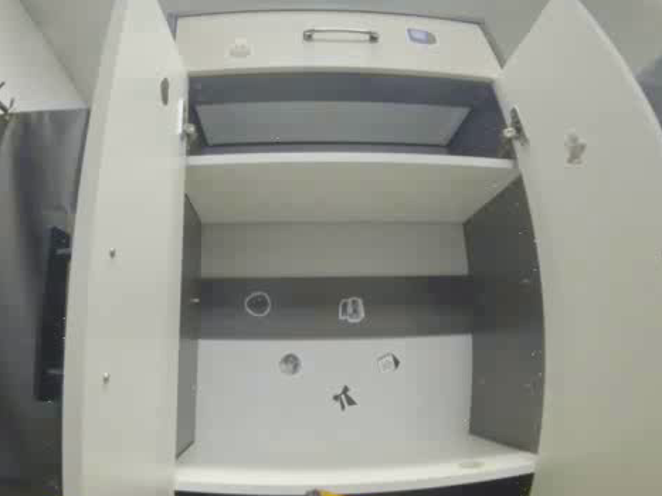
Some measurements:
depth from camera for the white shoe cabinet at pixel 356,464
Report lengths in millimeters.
567
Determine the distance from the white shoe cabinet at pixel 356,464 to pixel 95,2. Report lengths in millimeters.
2751
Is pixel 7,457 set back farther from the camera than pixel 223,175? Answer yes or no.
Yes
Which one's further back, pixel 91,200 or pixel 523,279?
pixel 523,279
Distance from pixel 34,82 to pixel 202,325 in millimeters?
2186
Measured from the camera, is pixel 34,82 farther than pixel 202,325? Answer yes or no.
Yes
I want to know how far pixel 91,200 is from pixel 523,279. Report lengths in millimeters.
570
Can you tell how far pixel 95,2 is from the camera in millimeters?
2001
